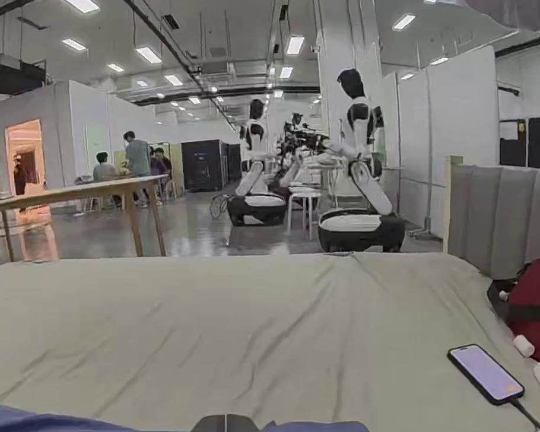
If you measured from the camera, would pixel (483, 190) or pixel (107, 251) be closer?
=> It's pixel (483, 190).
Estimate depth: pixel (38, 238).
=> 4.52m.
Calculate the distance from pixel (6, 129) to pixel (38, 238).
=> roughly 3.86m
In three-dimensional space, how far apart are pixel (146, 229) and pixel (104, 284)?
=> Around 3.75m.
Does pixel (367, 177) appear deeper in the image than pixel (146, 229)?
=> no
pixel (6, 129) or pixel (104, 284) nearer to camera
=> It's pixel (104, 284).
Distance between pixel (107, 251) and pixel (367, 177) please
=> That's roughly 2.82m.
